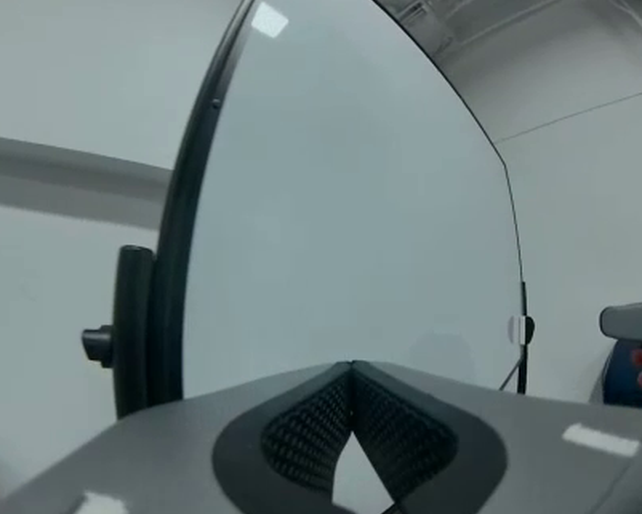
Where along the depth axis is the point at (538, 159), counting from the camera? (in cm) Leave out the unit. 109.0
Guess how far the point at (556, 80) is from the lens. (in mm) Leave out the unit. 919
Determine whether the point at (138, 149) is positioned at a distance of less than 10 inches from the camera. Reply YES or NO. NO
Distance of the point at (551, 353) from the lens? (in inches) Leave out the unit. 38.6
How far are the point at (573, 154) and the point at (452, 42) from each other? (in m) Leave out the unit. 1.343
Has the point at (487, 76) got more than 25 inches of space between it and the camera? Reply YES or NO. YES
